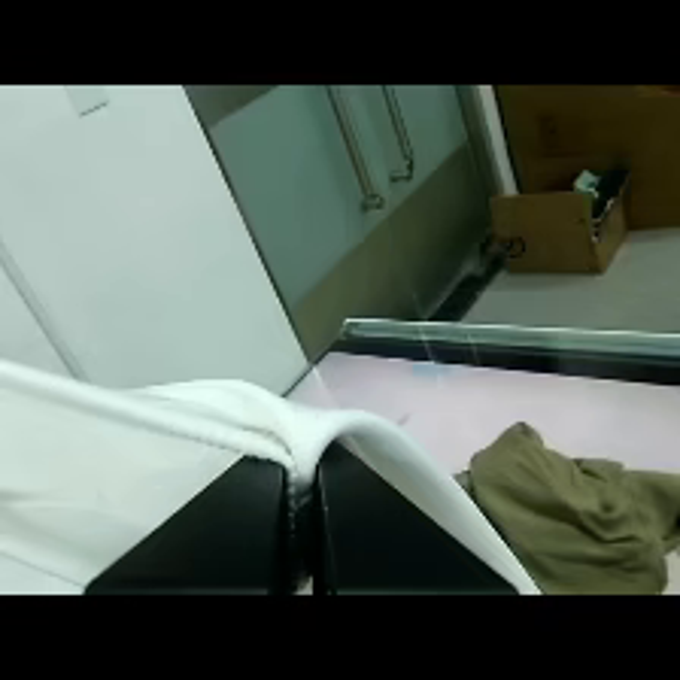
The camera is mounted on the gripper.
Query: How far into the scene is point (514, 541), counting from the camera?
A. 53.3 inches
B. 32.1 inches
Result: B
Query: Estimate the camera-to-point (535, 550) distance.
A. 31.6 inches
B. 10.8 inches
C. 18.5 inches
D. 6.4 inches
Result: A
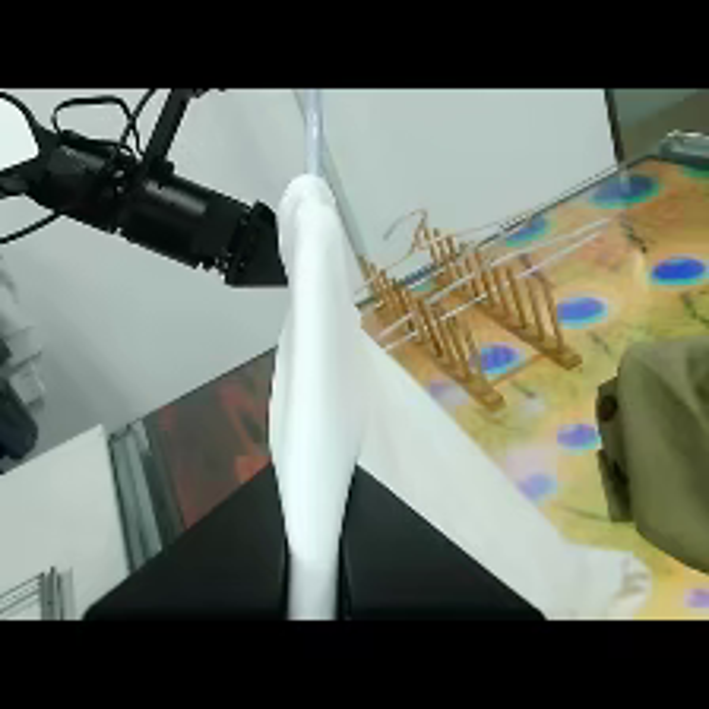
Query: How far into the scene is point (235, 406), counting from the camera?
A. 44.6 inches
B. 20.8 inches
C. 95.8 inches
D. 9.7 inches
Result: A
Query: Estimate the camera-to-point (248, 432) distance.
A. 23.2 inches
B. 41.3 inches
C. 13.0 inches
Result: B
